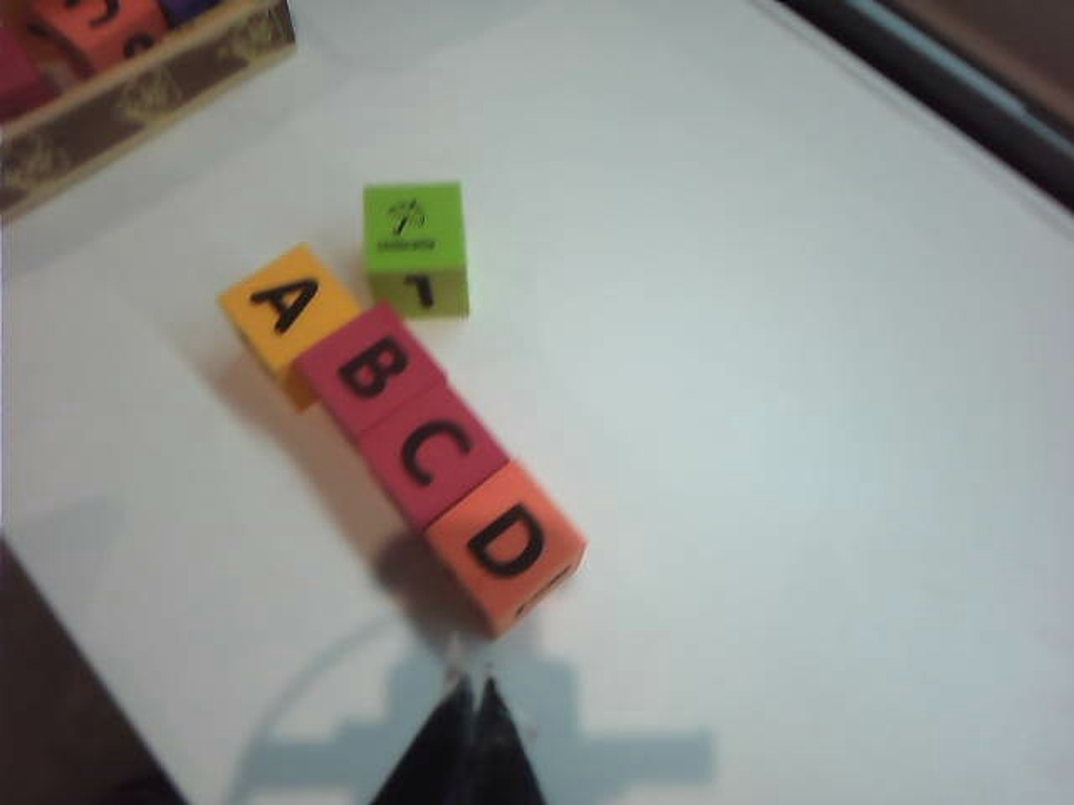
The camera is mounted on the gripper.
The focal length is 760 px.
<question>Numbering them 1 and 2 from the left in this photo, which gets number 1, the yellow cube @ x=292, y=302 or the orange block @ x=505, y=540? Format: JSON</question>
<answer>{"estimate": "the yellow cube"}</answer>
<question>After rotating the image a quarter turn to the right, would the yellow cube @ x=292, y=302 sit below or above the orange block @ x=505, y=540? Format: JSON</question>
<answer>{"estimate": "above"}</answer>
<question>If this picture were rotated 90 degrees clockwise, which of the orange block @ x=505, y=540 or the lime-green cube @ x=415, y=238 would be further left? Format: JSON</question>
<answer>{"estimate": "the orange block"}</answer>
